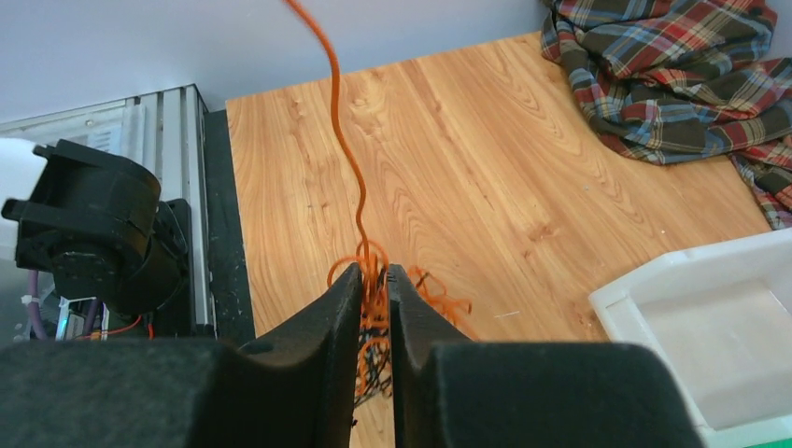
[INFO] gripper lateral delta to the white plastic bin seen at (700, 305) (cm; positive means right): 27.1
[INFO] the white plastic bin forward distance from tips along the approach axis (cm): 8.6
